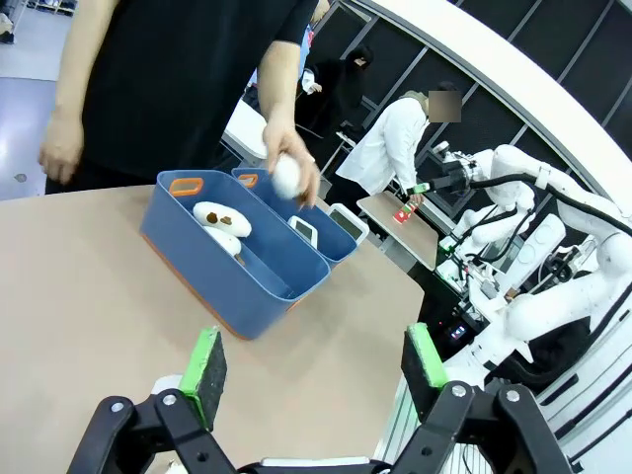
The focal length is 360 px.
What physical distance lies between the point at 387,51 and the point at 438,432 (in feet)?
15.75

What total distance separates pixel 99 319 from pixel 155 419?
1.092 feet

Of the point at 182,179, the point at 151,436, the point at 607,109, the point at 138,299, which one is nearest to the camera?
the point at 151,436

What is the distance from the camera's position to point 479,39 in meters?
3.55

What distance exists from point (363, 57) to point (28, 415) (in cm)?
322.8

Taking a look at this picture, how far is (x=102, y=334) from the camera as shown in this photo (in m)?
0.34

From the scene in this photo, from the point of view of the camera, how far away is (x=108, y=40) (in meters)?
0.48

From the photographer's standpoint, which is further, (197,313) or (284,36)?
(284,36)

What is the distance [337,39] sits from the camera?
4275mm

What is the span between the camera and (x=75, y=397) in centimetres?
26.6

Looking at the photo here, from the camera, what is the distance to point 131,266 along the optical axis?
448 mm

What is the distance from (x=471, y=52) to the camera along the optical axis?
11.906ft

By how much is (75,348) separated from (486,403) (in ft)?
1.23

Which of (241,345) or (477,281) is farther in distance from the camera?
(477,281)

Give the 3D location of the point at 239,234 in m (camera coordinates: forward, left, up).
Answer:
(0.577, 0.125, 0.013)

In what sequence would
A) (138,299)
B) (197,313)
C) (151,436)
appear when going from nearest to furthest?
(151,436), (138,299), (197,313)

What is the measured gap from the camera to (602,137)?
320.0 cm

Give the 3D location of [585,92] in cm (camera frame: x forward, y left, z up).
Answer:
(318.5, -327.3, 182.2)

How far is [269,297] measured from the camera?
43.6 centimetres

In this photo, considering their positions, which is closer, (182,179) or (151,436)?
(151,436)

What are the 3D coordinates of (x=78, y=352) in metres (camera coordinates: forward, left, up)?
(0.304, 0.247, -0.114)

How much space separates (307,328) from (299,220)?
0.879ft

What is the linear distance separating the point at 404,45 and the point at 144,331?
4.65 metres
